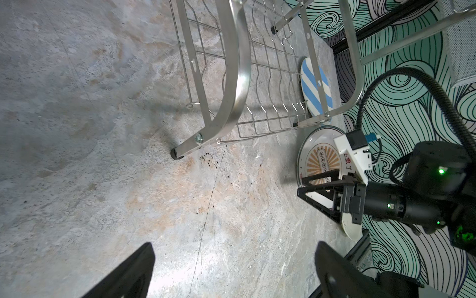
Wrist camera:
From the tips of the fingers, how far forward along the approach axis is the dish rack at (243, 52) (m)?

About 0.055 m.

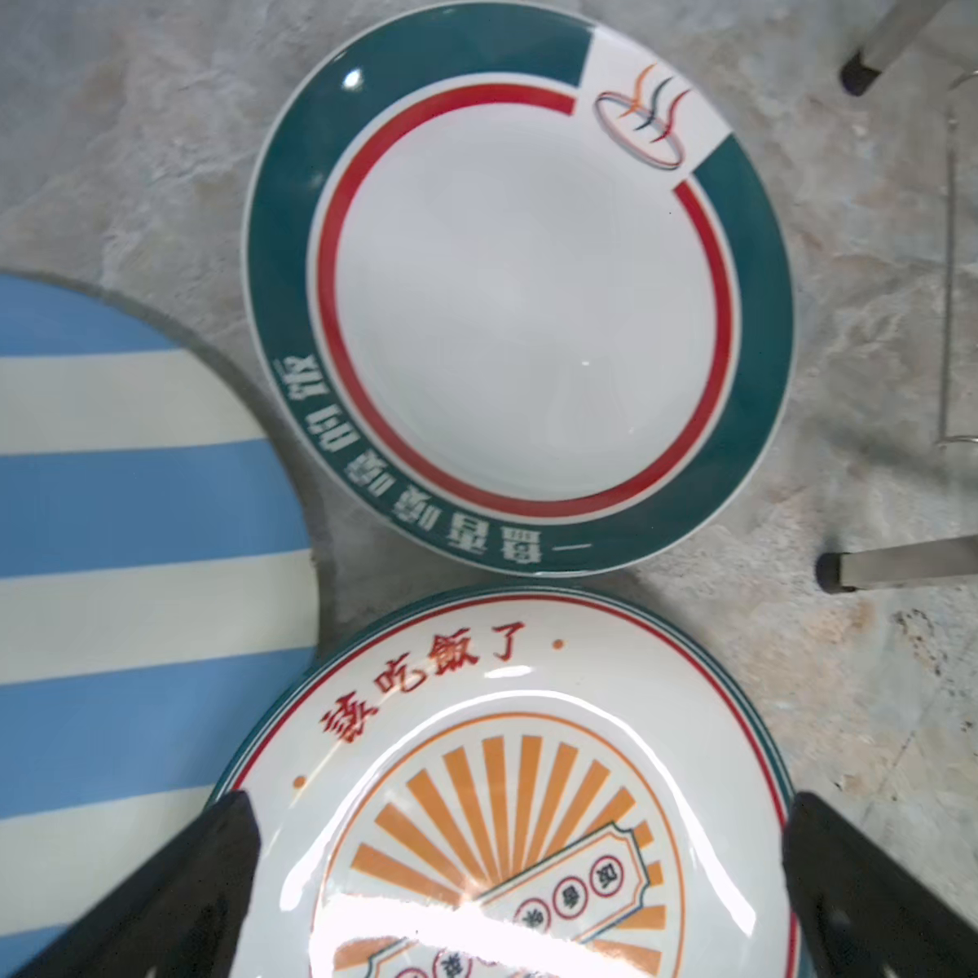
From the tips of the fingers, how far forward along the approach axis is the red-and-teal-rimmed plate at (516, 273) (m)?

About 0.163 m.

